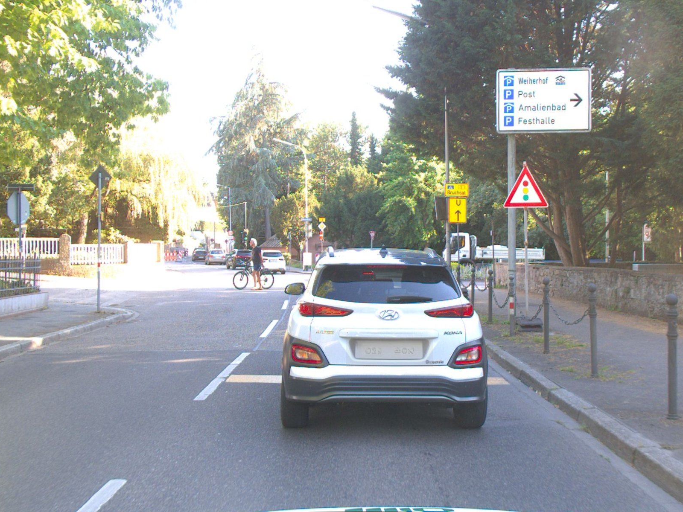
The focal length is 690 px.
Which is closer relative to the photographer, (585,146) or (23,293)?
(23,293)

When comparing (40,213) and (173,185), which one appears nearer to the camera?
(40,213)

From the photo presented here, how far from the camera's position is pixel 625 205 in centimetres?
2255

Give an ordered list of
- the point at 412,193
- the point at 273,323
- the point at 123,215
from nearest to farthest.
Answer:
1. the point at 273,323
2. the point at 123,215
3. the point at 412,193

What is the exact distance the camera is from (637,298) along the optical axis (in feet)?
47.6

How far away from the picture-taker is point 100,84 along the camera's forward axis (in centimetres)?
1869

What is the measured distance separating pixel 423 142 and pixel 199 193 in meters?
14.4

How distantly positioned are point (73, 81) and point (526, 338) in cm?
1364

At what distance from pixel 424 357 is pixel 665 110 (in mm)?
9490

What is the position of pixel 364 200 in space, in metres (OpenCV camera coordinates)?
(1.96, -4.53, 59.20)

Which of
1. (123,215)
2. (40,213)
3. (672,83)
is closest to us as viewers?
(672,83)

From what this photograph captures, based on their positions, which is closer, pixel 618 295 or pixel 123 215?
pixel 618 295

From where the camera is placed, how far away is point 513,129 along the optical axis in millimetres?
13625

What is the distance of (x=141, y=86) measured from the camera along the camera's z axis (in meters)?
18.0

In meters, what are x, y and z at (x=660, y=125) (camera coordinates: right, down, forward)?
(5.94, -2.31, 12.65)

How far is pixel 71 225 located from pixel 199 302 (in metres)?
19.5

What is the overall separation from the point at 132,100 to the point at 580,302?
12.8 metres

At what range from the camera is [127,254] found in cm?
3149

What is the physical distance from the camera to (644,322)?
1277cm

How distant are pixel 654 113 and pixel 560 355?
5907 millimetres

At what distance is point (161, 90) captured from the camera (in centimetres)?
1842

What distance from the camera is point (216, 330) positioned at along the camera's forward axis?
13.6 metres

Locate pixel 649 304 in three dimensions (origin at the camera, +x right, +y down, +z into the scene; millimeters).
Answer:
(6301, 954, 13909)
